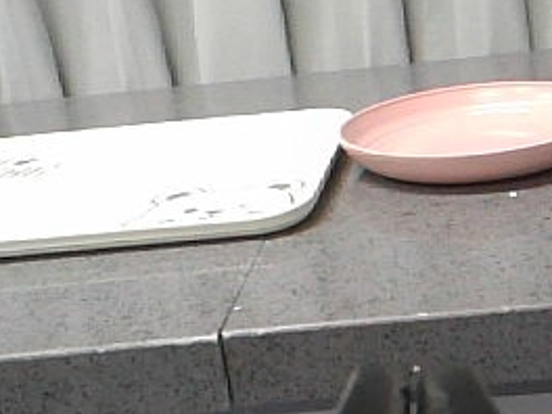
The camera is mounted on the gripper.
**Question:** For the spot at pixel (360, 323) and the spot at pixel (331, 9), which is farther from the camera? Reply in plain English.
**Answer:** Between the spot at pixel (360, 323) and the spot at pixel (331, 9), the greater distance from the camera belongs to the spot at pixel (331, 9).

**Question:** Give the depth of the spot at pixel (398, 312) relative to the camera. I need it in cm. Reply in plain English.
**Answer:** The spot at pixel (398, 312) appears at a camera distance of 49.7 cm.

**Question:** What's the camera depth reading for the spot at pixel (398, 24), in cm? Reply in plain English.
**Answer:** The camera depth at the spot at pixel (398, 24) is 109.0 cm.

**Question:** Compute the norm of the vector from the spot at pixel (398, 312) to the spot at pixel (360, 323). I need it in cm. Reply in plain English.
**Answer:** Measured point to point, the spot at pixel (398, 312) and the spot at pixel (360, 323) are 1.9 cm apart.

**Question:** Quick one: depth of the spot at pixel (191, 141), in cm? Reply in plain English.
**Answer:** The distance between the lens and the spot at pixel (191, 141) is 86.5 cm.

